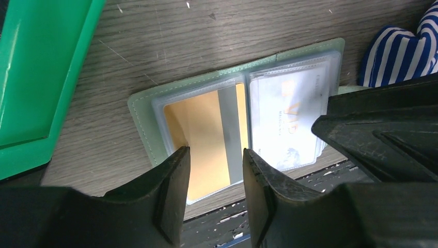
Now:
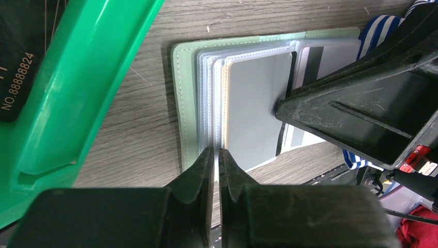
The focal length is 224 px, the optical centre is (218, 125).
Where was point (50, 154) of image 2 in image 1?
[13, 127]
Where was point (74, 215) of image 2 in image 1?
on the gripper
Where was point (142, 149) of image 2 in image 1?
[130, 129]
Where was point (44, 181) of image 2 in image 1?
[10, 152]
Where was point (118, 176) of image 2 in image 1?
[109, 154]
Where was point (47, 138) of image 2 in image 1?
[6, 112]
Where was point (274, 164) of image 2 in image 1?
hidden
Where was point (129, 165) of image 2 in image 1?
[119, 144]
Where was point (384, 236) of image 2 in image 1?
on the gripper
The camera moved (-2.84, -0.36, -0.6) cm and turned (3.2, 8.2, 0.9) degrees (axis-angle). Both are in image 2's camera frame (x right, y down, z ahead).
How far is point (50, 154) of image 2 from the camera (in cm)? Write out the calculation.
Match in image 1: (13, 127)
Lens distortion: small
Corrected for the turn = (13, 127) rotated by (-3.2, -8.2, -0.9) degrees = (-56, 145)
Parallax in x = -56 - 50 = -106 px
Pixels from centre = -56 - 218 = -274 px
Depth = (focal length × move right - pixels from centre × move ahead) / parallax = (224 × (-2.84) - (-274) × (-0.6)) / (-106) = (-636.16 - 164.4) / (-106) = -800.56 / (-106) = 7.6 cm
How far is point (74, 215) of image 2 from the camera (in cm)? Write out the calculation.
Match in image 1: it moves with the camera, so can't triangulate
Depth by eye ≈ 3.1 cm
